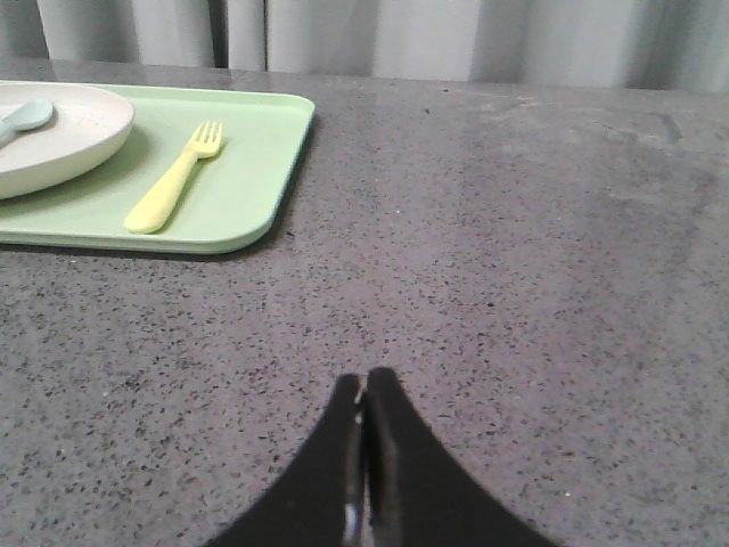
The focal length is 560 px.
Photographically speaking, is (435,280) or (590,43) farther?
(590,43)

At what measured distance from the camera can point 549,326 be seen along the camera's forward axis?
26.7 cm

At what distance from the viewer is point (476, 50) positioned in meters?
0.627

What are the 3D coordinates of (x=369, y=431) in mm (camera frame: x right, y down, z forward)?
(1, 27, 89)

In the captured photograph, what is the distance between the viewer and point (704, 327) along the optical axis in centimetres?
26.9

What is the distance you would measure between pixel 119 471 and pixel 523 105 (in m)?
0.498

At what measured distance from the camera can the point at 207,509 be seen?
7.21 inches

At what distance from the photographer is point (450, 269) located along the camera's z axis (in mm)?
306

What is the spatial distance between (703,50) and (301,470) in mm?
699

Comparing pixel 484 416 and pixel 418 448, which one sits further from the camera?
pixel 484 416

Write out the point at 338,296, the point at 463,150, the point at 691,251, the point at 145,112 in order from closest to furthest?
the point at 338,296, the point at 691,251, the point at 463,150, the point at 145,112

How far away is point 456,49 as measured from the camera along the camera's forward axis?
2.061ft

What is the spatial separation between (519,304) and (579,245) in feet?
0.255

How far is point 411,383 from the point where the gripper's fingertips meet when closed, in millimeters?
119

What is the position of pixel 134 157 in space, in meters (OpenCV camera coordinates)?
(-0.168, -0.076, 0.420)

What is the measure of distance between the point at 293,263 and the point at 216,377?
0.090 m

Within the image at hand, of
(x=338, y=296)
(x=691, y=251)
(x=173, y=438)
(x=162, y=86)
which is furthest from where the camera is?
(x=162, y=86)

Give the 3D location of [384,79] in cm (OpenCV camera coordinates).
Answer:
(2.6, -20.3, 63.2)

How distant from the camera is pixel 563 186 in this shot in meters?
0.401

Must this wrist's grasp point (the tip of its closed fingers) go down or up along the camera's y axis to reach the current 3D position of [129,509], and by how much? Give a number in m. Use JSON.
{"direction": "down", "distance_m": 0.049}

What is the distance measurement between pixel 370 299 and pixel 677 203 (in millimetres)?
239

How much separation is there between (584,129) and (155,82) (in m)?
0.429

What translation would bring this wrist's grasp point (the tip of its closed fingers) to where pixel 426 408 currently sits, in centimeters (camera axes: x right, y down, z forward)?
(2.3, 2.7, 10.5)

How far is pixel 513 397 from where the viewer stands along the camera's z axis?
22.8 centimetres

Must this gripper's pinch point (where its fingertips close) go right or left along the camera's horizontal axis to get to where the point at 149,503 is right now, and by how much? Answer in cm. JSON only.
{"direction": "left", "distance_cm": 7.2}

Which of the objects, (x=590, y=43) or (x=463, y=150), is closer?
(x=463, y=150)

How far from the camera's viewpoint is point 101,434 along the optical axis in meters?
0.208
